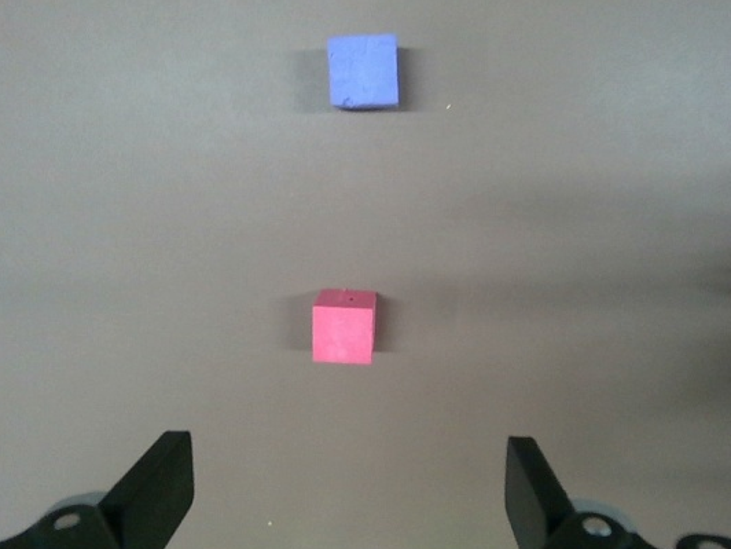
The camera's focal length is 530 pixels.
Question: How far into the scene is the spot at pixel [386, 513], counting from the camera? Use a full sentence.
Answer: From where the picture was taken, the spot at pixel [386, 513] is about 64.9 cm away.

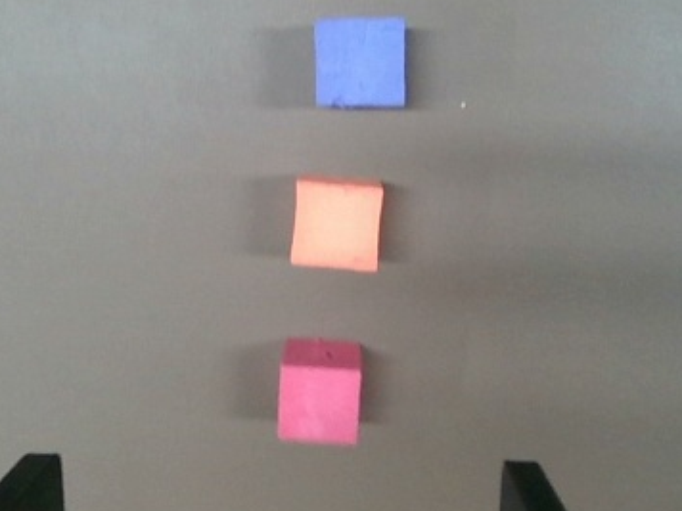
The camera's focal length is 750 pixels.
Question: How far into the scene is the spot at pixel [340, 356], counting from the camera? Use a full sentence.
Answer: From where the picture was taken, the spot at pixel [340, 356] is about 57.9 cm away.

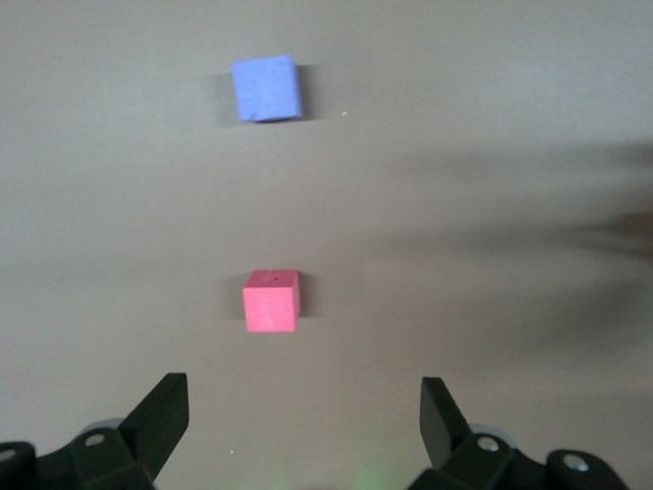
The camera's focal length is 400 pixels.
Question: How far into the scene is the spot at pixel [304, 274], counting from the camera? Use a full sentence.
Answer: From where the picture was taken, the spot at pixel [304, 274] is about 52.9 cm away.

